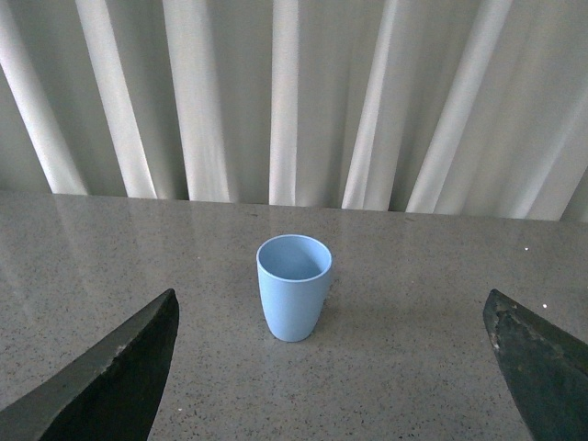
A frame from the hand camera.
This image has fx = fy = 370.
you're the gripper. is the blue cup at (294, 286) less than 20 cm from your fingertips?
no

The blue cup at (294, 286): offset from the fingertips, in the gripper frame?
0.8 cm to the left; 15.4 cm down; 19.6 cm forward

